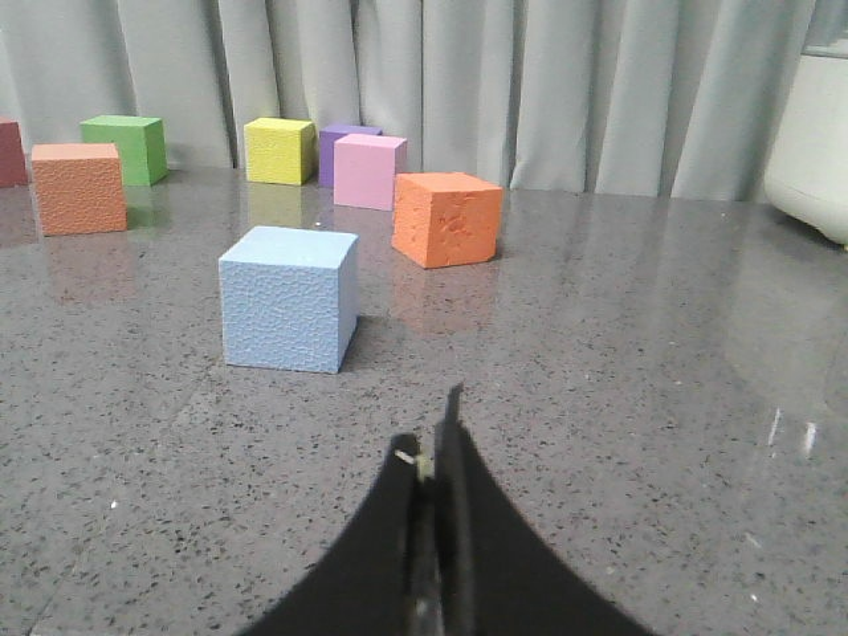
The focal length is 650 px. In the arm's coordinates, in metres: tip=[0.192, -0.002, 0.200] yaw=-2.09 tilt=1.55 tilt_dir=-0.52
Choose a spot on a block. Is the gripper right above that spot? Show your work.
Block: at (289, 308)
Where the gripper would land: below the image
Error right in the image ≈ -0.070 m
Error up in the image ≈ 0.208 m
Image right, in the arm's axes = (cos(yaw), sin(yaw)) = (cos(-2.09), sin(-2.09)) = (-0.496, -0.868)
Image up, in the arm's axes = (-sin(yaw), cos(yaw)) = (0.868, -0.496)
Move = error right · image right + error up · image up = -0.070 · (-0.496, -0.868) + 0.208 · (0.868, -0.496) = (0.215, -0.042) m
New position = tip + move = (0.192, -0.002) + (0.215, -0.042) = (0.407, -0.044) m
Distance to move = √(0.215² + (-0.042)²) = 0.219 m
Lined up (within 0.02 m)? 0.219 ≥ 0.02, so no
